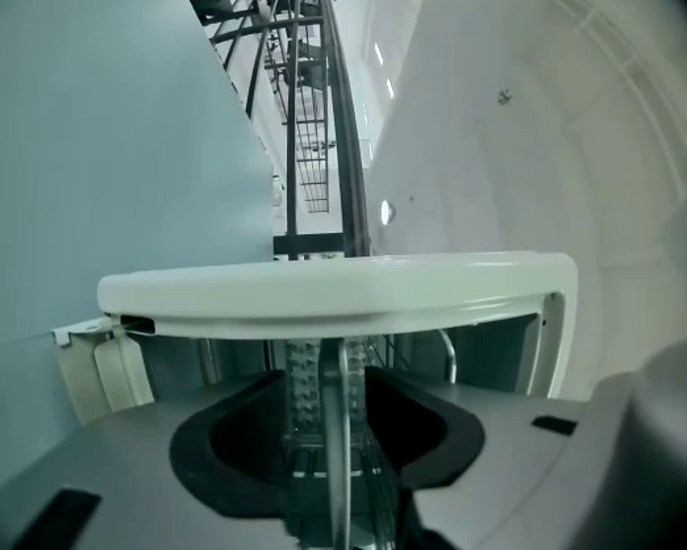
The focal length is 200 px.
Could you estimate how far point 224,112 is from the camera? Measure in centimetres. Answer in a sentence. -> From where the picture was taken, point 224,112 is about 21 centimeters away.
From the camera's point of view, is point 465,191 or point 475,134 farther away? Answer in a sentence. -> Of the pair point 475,134 and point 465,191, the one farther out is point 465,191.
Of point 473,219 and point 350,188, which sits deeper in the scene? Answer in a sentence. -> Out of point 473,219 and point 350,188, the one further from the camera is point 473,219.
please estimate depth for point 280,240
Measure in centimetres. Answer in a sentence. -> Point 280,240 appears at a camera distance of 56 centimeters.
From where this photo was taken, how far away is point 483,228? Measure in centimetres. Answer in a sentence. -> The range from the camera to point 483,228 is 278 centimeters.
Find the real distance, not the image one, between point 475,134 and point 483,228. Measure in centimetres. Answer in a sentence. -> The estimated distance from point 483,228 to point 475,134 is 143 centimeters.
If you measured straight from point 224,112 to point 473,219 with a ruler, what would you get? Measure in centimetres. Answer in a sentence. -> The 3D distance between point 224,112 and point 473,219 comes to 365 centimeters.
